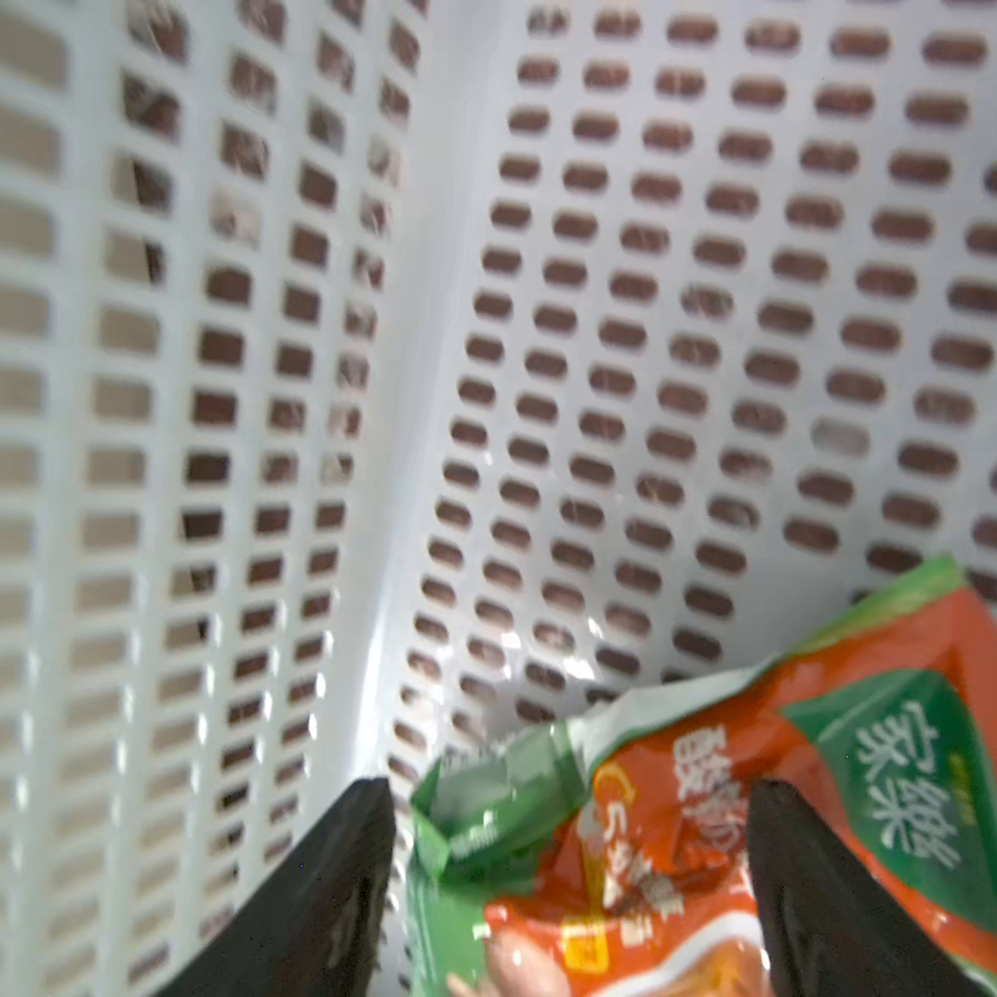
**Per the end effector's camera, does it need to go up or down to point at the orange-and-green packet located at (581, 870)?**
Down.

